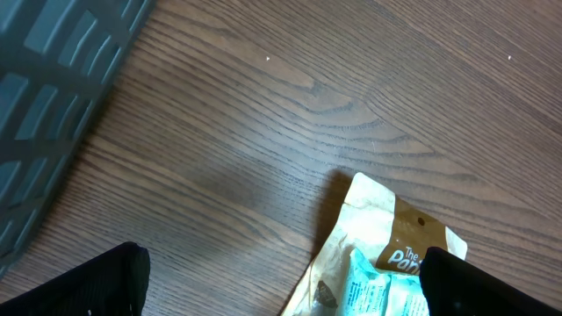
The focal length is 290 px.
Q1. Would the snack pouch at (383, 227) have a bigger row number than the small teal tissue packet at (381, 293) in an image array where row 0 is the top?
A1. no

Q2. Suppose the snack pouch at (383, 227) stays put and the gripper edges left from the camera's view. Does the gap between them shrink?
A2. no

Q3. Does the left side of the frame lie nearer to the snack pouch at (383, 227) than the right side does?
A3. no

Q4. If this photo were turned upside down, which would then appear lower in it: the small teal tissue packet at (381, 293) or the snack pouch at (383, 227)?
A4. the snack pouch

